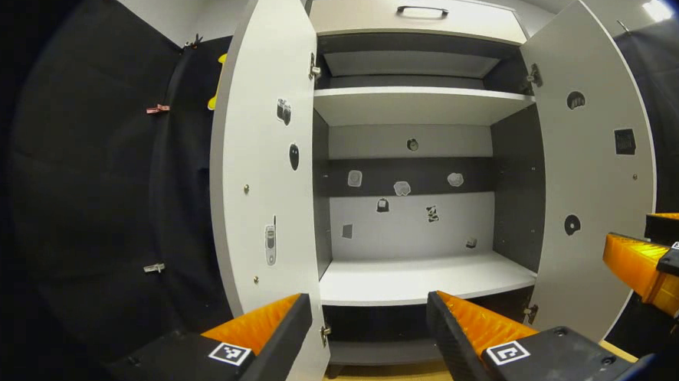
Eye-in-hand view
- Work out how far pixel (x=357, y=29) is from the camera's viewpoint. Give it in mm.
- 405 mm
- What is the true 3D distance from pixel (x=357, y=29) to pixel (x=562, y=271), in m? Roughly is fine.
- 0.67 m
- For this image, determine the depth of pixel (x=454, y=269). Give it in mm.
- 516 mm
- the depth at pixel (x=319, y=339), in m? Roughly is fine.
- 0.39 m
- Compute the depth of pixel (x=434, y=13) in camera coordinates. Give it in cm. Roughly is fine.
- 38 cm
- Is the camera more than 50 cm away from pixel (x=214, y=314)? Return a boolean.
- true
